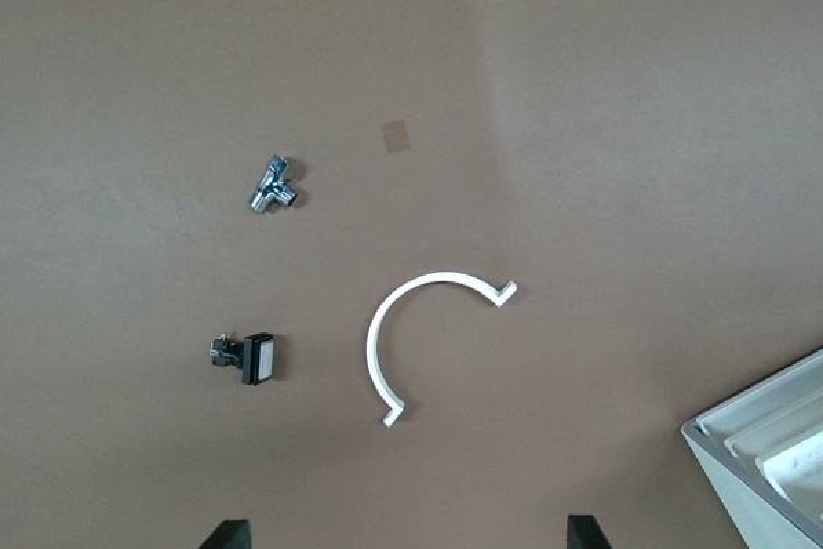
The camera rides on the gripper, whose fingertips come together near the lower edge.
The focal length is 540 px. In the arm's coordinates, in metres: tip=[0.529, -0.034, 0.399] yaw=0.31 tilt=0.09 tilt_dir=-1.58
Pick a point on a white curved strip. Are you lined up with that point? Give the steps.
White curved strip: pixel (443, 277)
Going straight down, the gripper lands at: (447, 318)
Error right in the image ≈ -0.003 m
Error up in the image ≈ 0.042 m
Image right, in the arm's axes = (cos(yaw), sin(yaw)) = (cos(0.31), sin(0.31)) = (0.952, 0.305)
Image up, in the arm's axes = (-sin(yaw), cos(yaw)) = (-0.305, 0.952)
Move = error right * image right + error up * image up = -0.003 * (0.952, 0.305) + 0.042 * (-0.305, 0.952) = (-0.016, 0.039) m
Target = tip + move = (0.529, -0.034) + (-0.016, 0.039) = (0.513, 0.005) m
Distance to move = sqrt((-0.016)^2 + 0.039^2) = 0.042 m
Lined up (within 0.02 m)? 0.042 >= 0.02, so no
